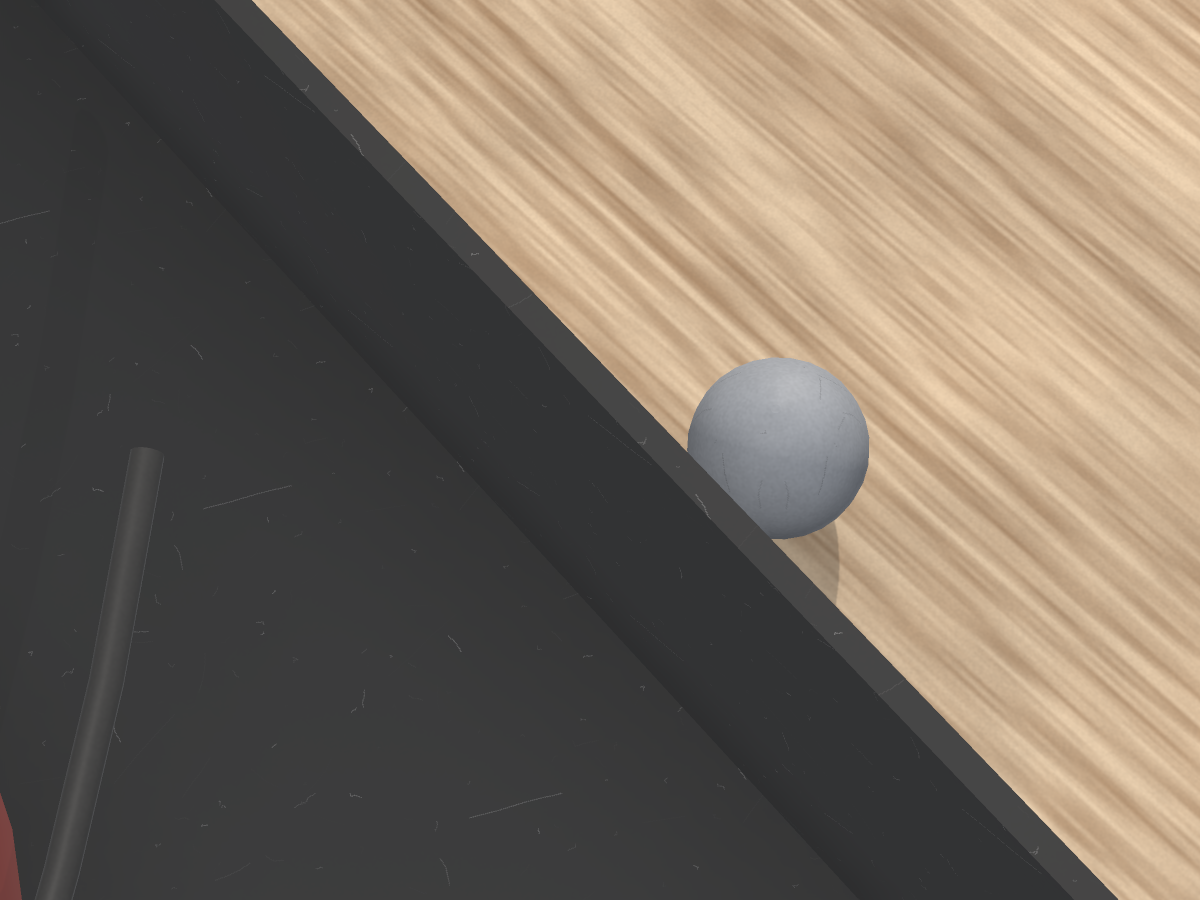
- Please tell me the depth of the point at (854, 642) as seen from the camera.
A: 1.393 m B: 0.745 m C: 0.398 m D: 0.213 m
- C: 0.398 m
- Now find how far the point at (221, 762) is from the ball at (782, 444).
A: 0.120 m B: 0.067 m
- A: 0.120 m
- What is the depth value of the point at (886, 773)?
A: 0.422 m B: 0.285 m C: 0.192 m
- A: 0.422 m
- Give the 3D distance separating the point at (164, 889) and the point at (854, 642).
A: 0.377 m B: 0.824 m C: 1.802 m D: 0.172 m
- D: 0.172 m
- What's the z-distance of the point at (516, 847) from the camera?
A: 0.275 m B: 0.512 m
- B: 0.512 m
